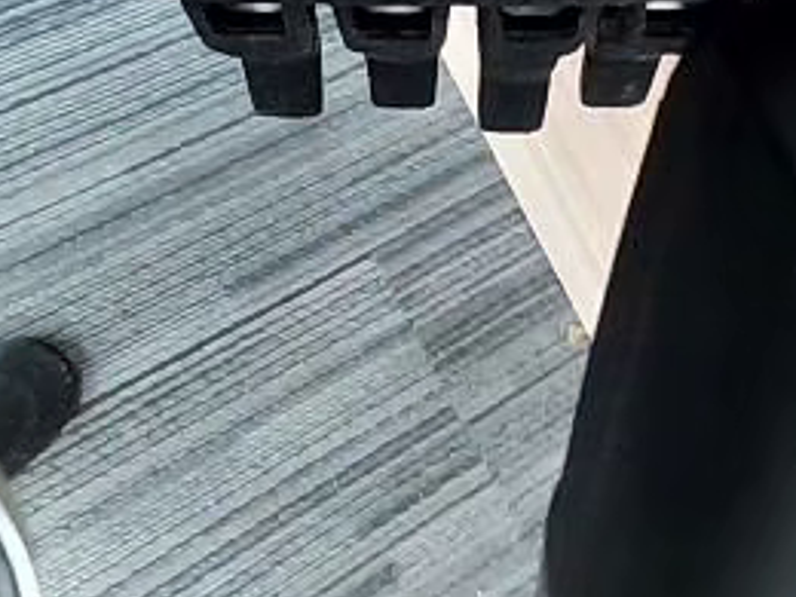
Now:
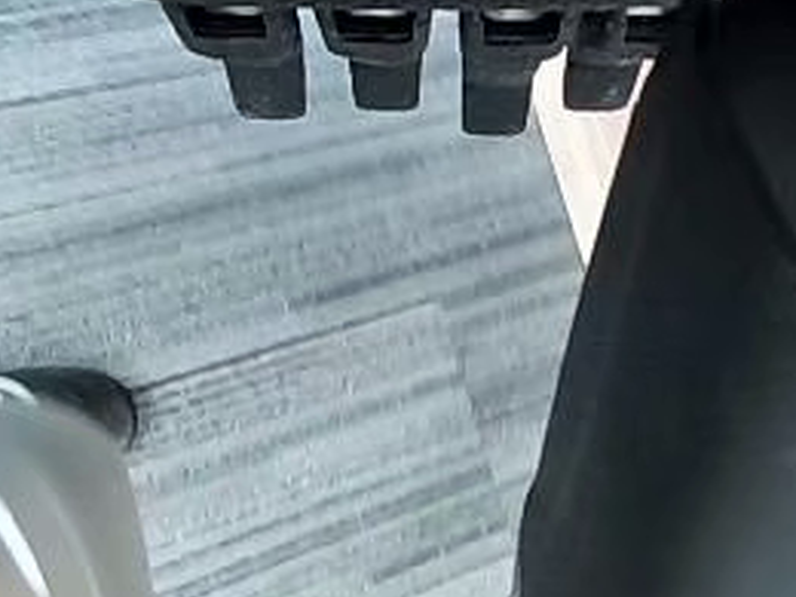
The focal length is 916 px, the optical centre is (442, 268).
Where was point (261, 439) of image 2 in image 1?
[223, 425]
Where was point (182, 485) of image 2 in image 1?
[153, 484]
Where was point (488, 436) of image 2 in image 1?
[447, 377]
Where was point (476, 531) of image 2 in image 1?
[451, 470]
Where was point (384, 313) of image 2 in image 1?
[320, 280]
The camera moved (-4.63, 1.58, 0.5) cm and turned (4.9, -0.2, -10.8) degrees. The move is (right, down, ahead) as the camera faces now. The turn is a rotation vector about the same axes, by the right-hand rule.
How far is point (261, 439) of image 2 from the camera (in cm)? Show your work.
Same point in image 1: (223, 425)
Lens distortion: small
Corrected for the turn = (223, 425) rotated by (-4.9, 0.2, 10.8) degrees = (189, 462)
Parallax in x = 189 - 261 = -72 px
Pixels from centre = 189 - 442 = -253 px
Depth = (focal length * move right - pixels from centre * move ahead) / parallax = (916 * (-4.63) - (-253) * 0.5) / (-72) = (-4241.08 - (-126.5)) / (-72) = -4114.58 / (-72) = 57.1 cm
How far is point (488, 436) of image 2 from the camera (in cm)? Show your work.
Same point in image 1: (447, 377)
Lens distortion: small
Corrected for the turn = (447, 377) rotated by (-4.9, 0.2, 10.8) degrees = (422, 456)
Parallax in x = 422 - 488 = -66 px
Pixels from centre = 422 - 442 = -20 px
Depth = (focal length * move right - pixels from centre * move ahead) / parallax = (916 * (-4.63) - (-20) * 0.5) / (-66) = (-4241.08 - (-10)) / (-66) = -4231.08 / (-66) = 64.1 cm
